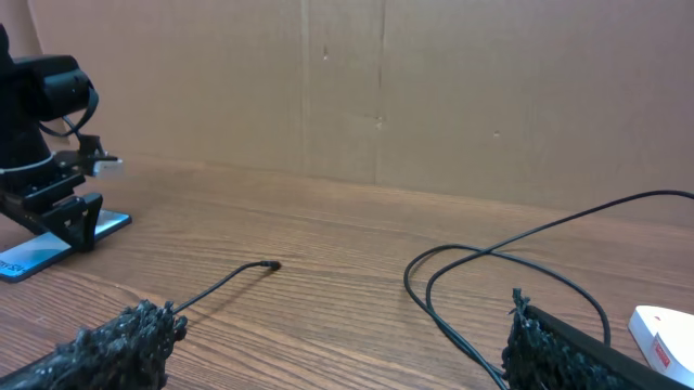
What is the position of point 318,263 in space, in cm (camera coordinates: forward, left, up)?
(43.6, 3.2, -8.7)

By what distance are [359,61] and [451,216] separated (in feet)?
0.976

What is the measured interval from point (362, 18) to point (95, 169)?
0.449m

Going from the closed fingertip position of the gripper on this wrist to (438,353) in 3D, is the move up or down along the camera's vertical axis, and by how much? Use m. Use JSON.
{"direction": "down", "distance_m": 0.108}

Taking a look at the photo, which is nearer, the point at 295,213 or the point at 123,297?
the point at 123,297

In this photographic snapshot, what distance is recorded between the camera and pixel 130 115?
803 mm

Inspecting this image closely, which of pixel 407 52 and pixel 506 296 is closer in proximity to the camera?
pixel 506 296

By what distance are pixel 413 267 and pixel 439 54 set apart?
33.6 cm

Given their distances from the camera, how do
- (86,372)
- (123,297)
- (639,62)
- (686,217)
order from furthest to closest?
(686,217) > (639,62) > (123,297) > (86,372)

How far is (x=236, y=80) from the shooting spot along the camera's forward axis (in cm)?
68.1

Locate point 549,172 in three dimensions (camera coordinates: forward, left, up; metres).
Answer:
(0.559, -0.328, 0.033)

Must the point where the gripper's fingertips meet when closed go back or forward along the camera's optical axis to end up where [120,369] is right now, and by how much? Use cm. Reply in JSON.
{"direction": "back", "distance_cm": 2.0}

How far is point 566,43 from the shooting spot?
0.491 meters

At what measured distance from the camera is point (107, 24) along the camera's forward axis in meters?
0.732

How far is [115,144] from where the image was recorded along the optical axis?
85.4 centimetres

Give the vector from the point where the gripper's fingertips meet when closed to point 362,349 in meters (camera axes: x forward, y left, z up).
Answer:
(0.223, -0.017, -0.106)

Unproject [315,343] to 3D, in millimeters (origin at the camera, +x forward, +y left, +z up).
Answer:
(323, 27, -139)

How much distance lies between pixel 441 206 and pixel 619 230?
0.254m

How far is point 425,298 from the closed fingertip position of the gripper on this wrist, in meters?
0.307

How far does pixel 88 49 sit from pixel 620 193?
1.070m

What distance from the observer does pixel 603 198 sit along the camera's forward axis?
21.52 inches

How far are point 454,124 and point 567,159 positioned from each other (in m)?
0.180

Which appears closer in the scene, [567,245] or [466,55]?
[567,245]

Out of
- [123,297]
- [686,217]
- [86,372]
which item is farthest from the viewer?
[686,217]

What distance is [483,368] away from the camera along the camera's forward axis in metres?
0.299

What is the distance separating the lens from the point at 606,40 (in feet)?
1.559

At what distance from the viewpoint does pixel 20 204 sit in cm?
38.1
